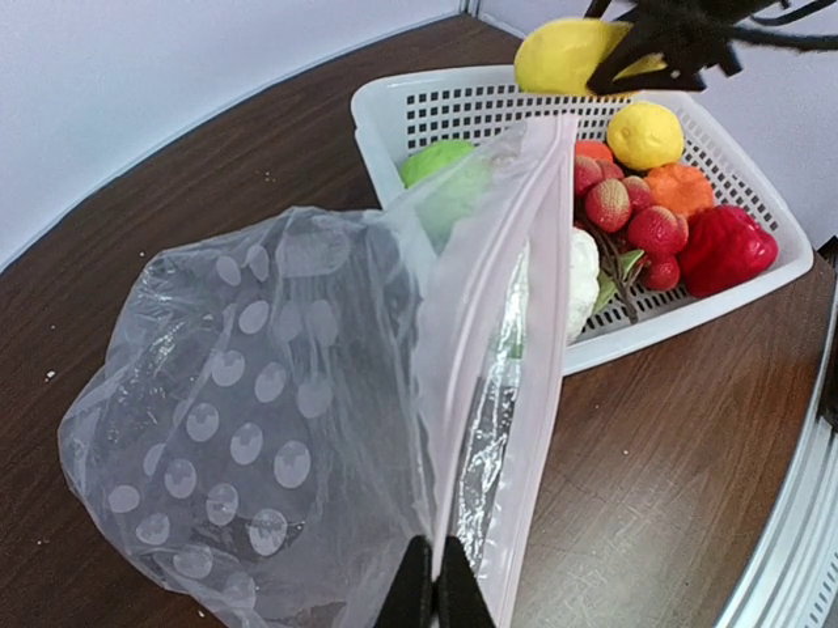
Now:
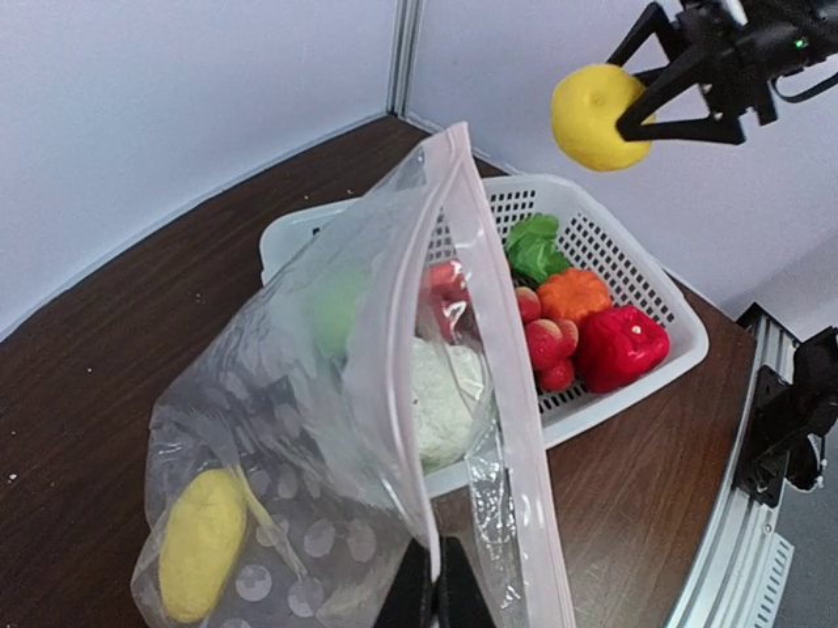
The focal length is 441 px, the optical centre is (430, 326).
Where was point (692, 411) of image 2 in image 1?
[781, 330]
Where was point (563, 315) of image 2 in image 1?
[673, 209]
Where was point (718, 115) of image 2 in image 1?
moved
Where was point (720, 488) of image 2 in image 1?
[807, 414]
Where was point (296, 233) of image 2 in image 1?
[390, 98]
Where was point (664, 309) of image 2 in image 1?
[767, 217]
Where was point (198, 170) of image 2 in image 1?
[264, 54]
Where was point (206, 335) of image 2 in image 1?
[278, 213]
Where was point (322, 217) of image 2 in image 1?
[419, 84]
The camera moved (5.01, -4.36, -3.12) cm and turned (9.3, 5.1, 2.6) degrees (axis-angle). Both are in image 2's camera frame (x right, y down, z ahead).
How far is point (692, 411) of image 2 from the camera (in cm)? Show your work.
Same point in image 1: (781, 330)
Lens distortion: too large to triangulate
Estimated depth ≈ 42.5 cm
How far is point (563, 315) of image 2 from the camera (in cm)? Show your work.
Same point in image 1: (673, 209)
Lens distortion: too large to triangulate
Estimated depth ≈ 40.2 cm
